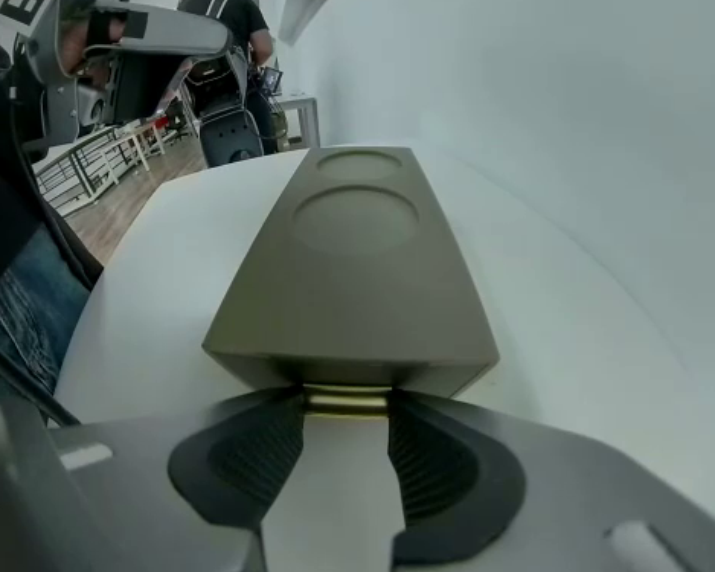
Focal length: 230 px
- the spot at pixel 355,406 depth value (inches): 4
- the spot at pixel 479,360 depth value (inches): 4
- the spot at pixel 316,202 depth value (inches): 6
